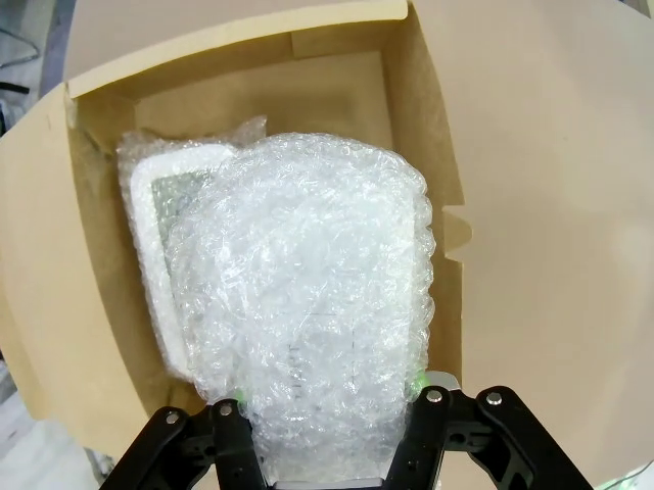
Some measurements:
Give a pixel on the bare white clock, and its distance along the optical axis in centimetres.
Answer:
Bare white clock not found
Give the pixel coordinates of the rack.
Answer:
Can't see any rack
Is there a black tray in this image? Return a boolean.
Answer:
False
